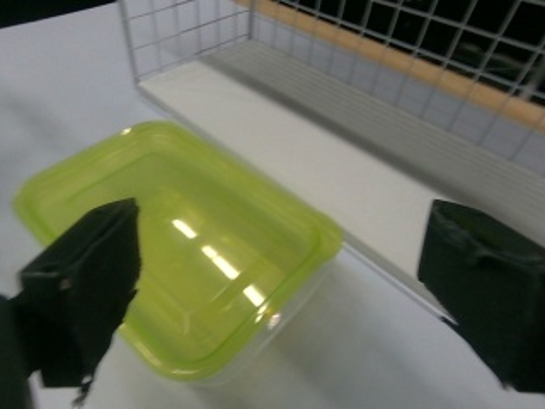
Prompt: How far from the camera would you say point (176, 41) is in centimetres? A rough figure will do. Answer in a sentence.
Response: Point (176, 41) sits 43 centimeters from the camera.

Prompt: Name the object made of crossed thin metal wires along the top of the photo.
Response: a wire grid panel

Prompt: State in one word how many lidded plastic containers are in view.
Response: One

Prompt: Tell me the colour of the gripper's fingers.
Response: black

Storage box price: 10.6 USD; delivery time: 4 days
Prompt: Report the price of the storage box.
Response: The storage box costs 10.6 USD.

